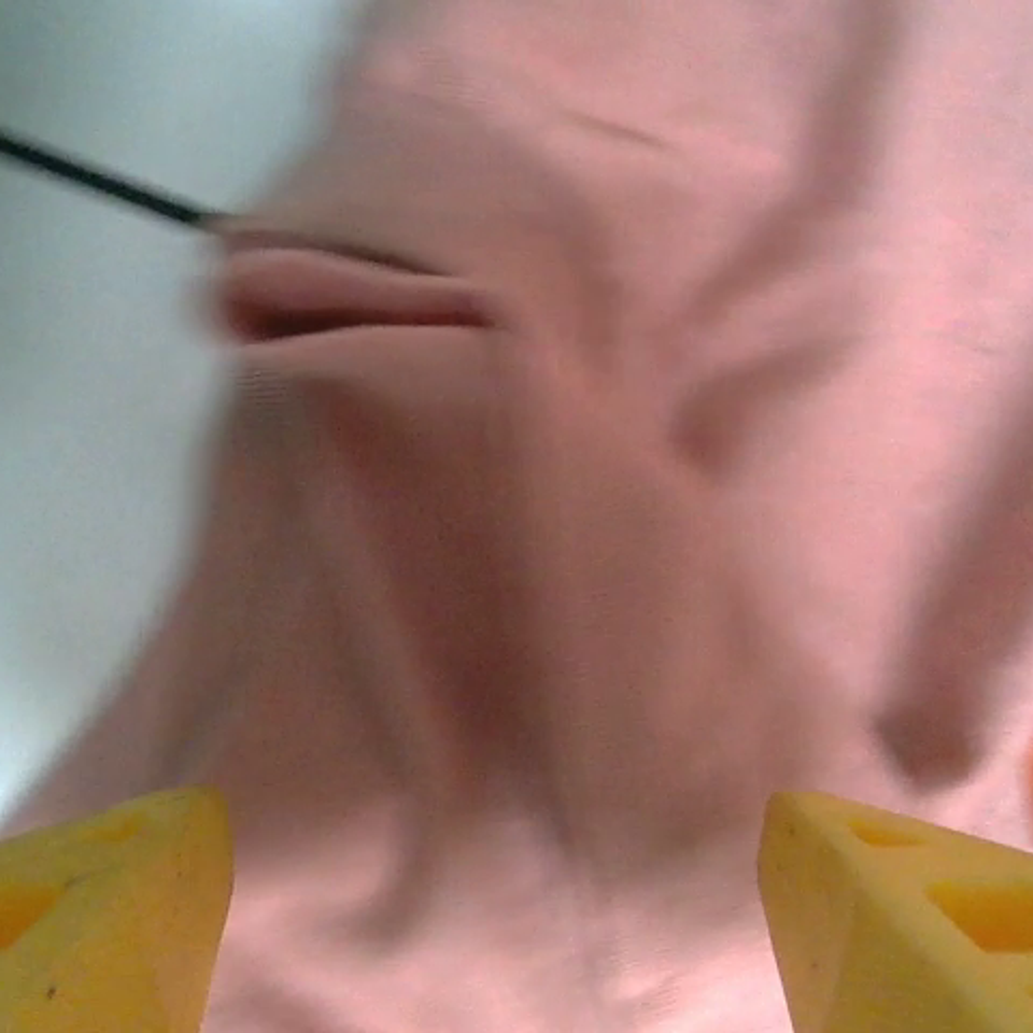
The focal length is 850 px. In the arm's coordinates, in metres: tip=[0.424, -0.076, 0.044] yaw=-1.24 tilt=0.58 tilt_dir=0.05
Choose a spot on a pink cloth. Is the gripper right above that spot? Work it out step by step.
Pink cloth: at (694, 450)
Spot straight below the gripper: (453, 773)
Offset right in the picture ≈ 0.039 m
Offset up in the picture ≈ 0.050 m
Picture right, in the arm's axes = (cos(yaw), sin(yaw)) = (cos(-1.24), sin(-1.24)) = (0.325, -0.946)
Picture up, in the arm's axes = (-sin(yaw), cos(yaw)) = (0.946, 0.325)
Move = offset right * picture right + offset up * picture up = 0.039 * (0.325, -0.946) + 0.050 * (0.946, 0.325) = (0.060, -0.021) m
Goal = tip + move = (0.424, -0.076) + (0.060, -0.021) = (0.484, -0.097) m
Distance to move = sqrt(0.060^2 + (-0.021)^2) = 0.064 m
Lined up (within 0.02 m)? 0.064 >= 0.02, so no
